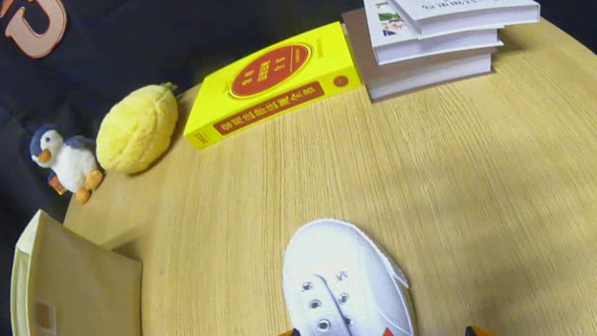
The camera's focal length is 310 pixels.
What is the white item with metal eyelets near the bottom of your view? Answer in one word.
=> Shoe
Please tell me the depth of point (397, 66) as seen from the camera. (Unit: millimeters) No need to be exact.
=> 313 millimetres
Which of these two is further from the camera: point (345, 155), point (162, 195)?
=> point (162, 195)
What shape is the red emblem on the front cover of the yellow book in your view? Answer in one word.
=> Oval
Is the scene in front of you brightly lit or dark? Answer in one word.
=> Bright
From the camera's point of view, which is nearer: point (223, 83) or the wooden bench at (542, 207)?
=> the wooden bench at (542, 207)
